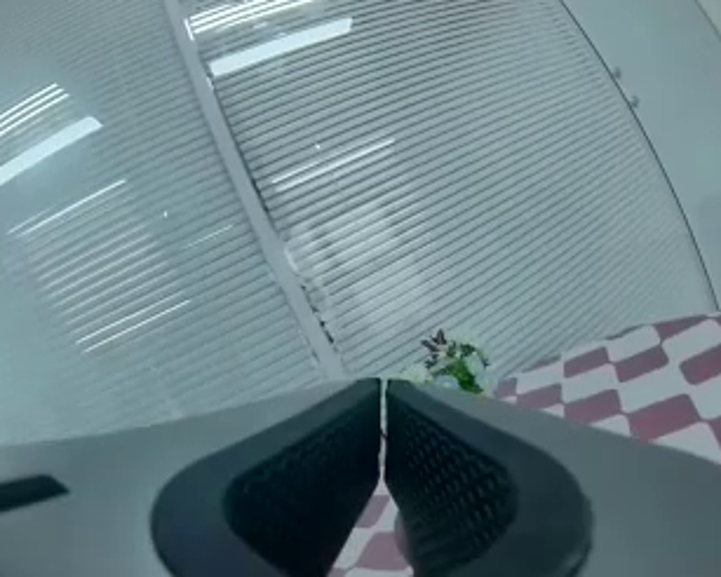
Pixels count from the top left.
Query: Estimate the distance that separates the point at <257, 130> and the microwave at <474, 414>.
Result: The camera can't see the microwave from here.
Query: Estimate depth: the flowers.
Result: around 53.7 centimetres
